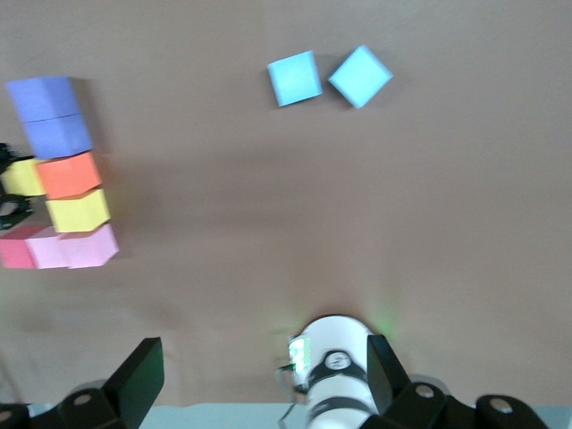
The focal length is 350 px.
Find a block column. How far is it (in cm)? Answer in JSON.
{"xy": [63, 179], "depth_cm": 56.5}
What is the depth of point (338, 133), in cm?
56.7
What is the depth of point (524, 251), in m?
0.624
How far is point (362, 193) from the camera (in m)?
0.604
